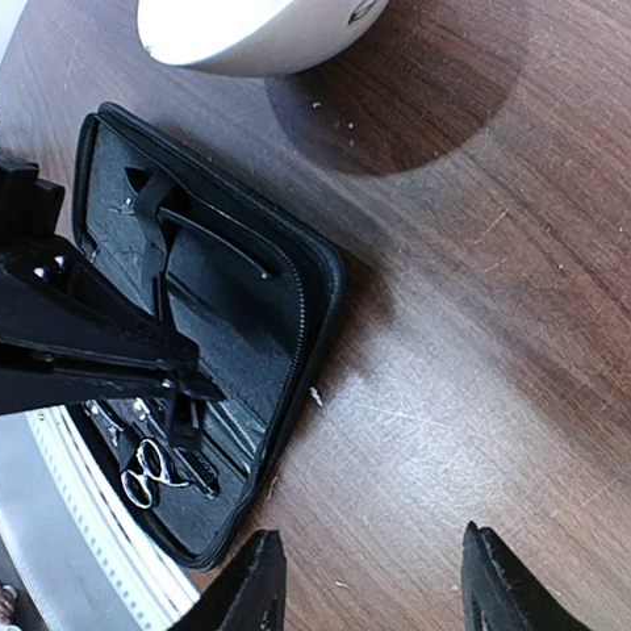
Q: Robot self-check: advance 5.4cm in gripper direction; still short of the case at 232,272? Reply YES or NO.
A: YES
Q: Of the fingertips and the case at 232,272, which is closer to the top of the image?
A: the case at 232,272
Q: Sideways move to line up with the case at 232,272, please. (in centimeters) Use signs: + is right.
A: -6.0
